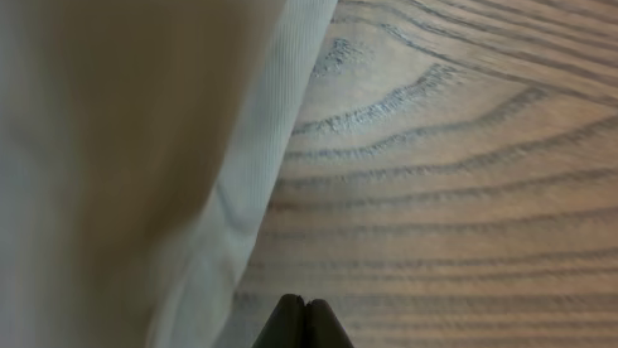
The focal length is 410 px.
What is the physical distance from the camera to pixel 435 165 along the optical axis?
0.13 meters

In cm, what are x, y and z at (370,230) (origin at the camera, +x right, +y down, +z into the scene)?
(1.9, 1.8, 12.9)

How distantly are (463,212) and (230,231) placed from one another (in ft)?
0.24

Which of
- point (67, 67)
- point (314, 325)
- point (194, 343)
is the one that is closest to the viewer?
point (314, 325)

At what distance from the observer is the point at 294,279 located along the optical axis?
13.0cm

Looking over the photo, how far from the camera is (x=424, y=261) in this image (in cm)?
13.4

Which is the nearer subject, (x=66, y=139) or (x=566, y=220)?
(x=66, y=139)

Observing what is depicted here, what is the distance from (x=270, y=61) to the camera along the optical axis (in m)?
0.12

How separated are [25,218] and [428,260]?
0.398 feet

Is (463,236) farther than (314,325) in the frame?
Yes

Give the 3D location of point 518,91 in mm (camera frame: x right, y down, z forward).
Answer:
(65, -25, 126)

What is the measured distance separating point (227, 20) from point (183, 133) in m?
0.03

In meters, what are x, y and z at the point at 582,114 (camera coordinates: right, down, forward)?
(0.087, -0.019, 0.129)

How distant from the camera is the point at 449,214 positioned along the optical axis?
0.13 metres

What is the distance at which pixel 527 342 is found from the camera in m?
0.14

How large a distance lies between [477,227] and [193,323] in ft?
0.31

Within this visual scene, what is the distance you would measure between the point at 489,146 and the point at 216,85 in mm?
85

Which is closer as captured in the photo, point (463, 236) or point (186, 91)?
point (186, 91)

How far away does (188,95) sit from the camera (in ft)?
0.37

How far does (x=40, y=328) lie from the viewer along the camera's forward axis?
0.12 meters

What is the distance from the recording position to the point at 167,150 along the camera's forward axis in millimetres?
115

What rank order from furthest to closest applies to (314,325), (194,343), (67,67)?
(194,343)
(67,67)
(314,325)
